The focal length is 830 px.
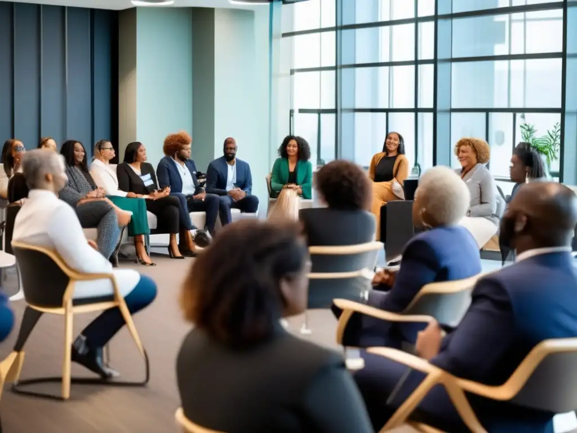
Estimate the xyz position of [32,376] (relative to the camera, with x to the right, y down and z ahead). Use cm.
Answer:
(-150, 94, 484)

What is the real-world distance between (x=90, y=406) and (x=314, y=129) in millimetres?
10411

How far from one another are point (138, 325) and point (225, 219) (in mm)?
4126

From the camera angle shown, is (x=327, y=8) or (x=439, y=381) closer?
(x=439, y=381)

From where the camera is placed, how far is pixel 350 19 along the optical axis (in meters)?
12.9

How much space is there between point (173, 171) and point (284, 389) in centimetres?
854

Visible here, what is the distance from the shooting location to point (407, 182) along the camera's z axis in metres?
9.05

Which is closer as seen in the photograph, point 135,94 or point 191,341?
point 191,341

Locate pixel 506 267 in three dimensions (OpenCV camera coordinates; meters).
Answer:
(0.67, 0.16, 2.53)

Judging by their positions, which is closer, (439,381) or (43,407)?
(439,381)

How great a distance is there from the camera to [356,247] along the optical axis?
4867 millimetres

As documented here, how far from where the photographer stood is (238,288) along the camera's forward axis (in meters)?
1.61

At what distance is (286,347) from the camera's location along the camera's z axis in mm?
1633

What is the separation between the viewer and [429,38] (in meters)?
12.0

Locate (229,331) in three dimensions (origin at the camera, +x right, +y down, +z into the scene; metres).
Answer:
(-0.12, 0.23, 1.63)

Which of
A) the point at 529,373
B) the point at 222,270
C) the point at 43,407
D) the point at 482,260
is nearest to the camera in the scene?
the point at 222,270

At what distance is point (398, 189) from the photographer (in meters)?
9.61

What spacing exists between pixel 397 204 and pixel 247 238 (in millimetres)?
7458

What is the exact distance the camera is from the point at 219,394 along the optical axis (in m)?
1.71

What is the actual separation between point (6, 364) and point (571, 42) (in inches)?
295

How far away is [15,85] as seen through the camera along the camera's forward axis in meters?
13.8

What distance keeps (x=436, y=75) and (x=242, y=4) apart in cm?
362

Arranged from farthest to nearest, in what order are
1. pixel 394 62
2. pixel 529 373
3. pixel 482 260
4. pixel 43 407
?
pixel 394 62
pixel 482 260
pixel 43 407
pixel 529 373
